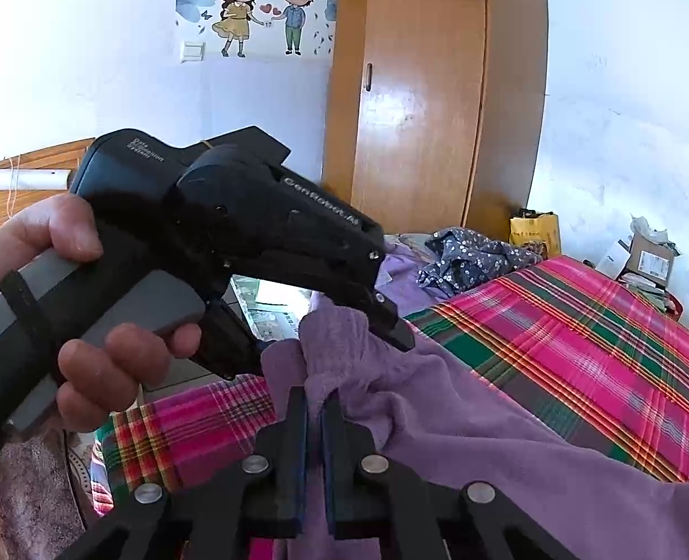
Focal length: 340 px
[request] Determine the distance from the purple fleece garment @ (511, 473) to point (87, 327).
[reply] 20.0 cm
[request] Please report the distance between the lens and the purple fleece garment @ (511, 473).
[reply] 14.3 cm
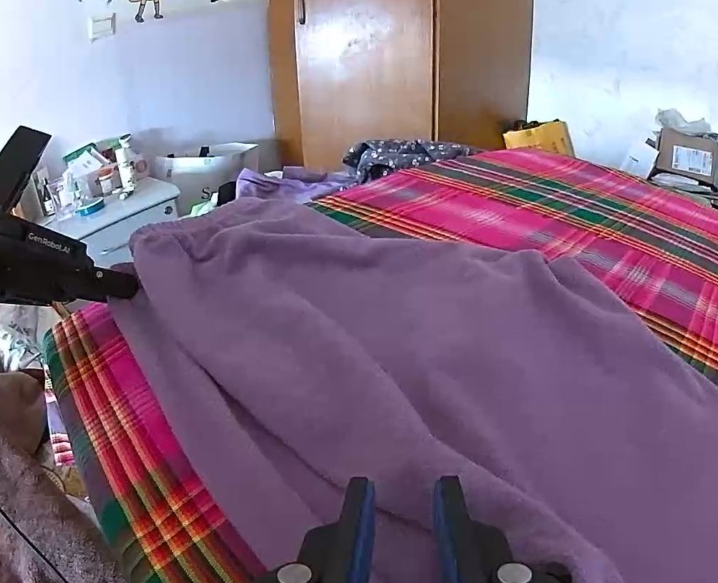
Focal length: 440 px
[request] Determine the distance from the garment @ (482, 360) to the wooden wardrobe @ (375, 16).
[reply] 120.5 cm
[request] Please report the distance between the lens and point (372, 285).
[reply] 26.0 cm
